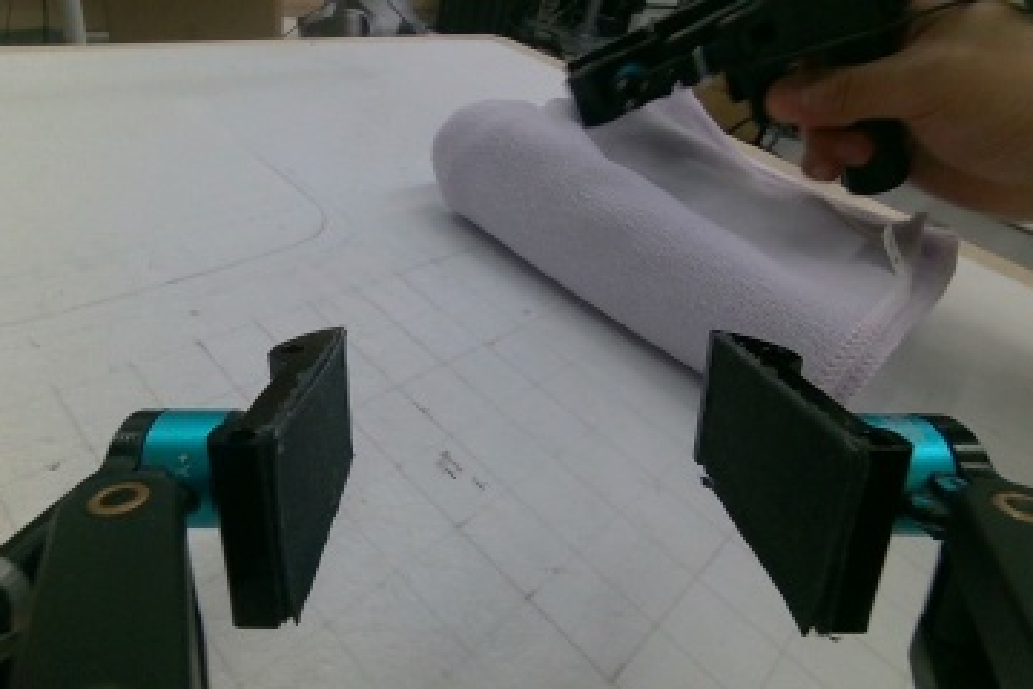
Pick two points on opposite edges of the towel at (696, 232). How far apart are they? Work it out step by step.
Actual span ≈ 18.5 cm
Edge pixels: (463, 109), (899, 340)
Apparent span = √((899 - 463)² + (340 - 109)²) = 493 px
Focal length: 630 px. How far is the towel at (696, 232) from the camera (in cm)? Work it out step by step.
Depth = focal length × actual span / apparent span = 630 × 18.5 / 493 = 23.6 cm
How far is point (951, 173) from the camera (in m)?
0.26
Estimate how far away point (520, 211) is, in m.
0.25
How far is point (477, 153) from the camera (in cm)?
25.8
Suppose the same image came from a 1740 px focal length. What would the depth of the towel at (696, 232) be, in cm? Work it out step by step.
Depth = focal length × actual span / apparent span = 1740 × 18.5 / 493 = 65.3 cm
